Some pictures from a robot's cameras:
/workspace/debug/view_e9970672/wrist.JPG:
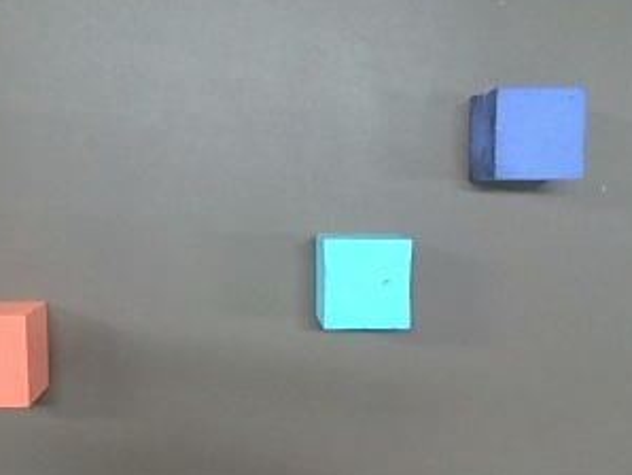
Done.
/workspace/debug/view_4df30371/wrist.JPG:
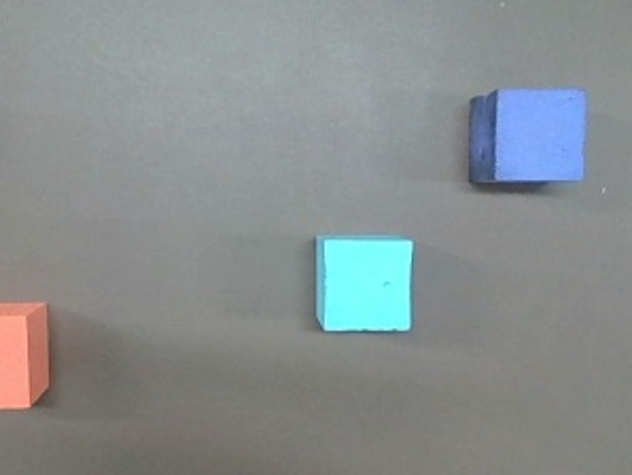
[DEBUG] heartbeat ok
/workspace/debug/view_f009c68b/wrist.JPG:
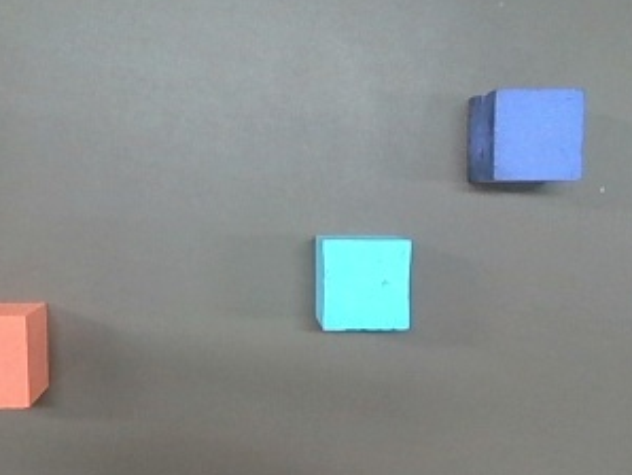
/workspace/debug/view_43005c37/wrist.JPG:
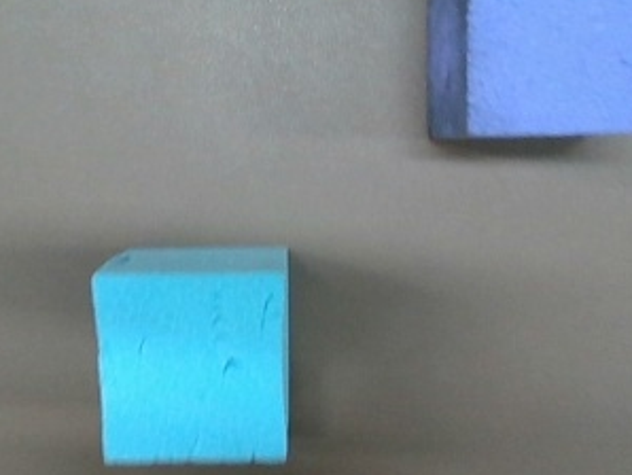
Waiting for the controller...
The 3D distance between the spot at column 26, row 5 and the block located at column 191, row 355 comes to fourteen centimetres.
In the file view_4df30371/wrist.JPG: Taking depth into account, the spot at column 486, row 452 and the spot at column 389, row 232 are eighteen centimetres apart.
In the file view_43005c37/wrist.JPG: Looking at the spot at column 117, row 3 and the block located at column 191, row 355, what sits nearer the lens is the block located at column 191, row 355.
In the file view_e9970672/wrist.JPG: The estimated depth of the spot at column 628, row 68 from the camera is sixty-one centimetres.
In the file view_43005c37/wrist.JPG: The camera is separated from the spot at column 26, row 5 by twenty-nine centimetres.
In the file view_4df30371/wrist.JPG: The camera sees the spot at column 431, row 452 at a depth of sixty-one centimetres.
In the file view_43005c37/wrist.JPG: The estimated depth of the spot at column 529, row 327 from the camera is thirty-one centimetres.
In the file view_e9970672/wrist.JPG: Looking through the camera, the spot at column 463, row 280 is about sixty-one centimetres away.
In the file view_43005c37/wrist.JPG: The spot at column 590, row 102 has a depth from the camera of twenty-four centimetres.
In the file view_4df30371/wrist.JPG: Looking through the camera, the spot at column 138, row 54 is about fifty-eight centimetres away.
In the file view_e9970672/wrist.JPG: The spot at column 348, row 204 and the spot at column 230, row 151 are nine centimetres apart.
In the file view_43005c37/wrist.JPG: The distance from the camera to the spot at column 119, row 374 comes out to twenty-five centimetres.
